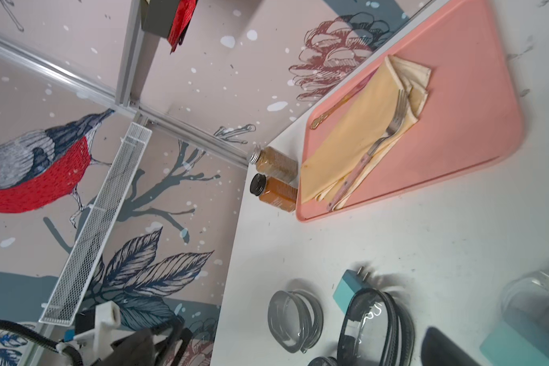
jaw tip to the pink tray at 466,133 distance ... 0.335 meters
